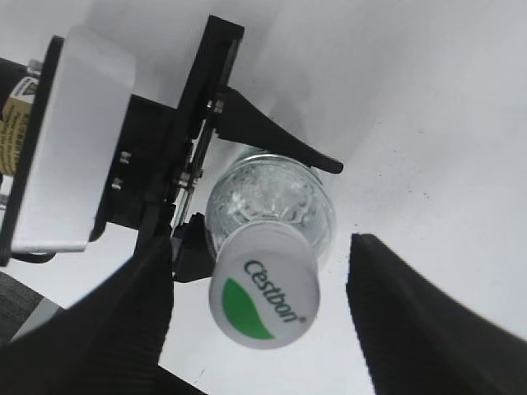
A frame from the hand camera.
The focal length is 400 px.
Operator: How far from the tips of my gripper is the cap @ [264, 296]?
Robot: 0.9 centimetres
